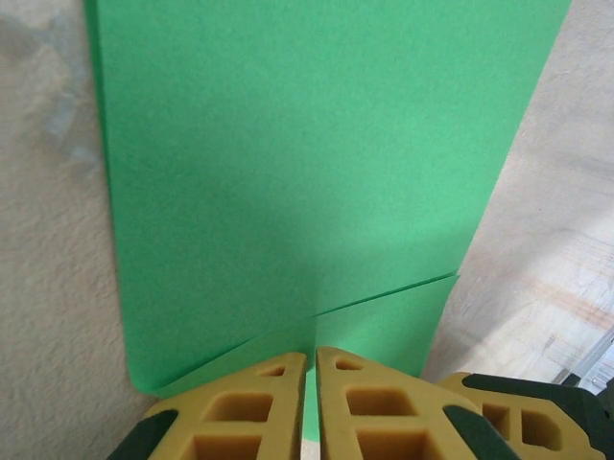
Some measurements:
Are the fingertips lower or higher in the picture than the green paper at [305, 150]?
Lower.
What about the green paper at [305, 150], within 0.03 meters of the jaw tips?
No.
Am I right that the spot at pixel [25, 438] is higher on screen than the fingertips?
No.
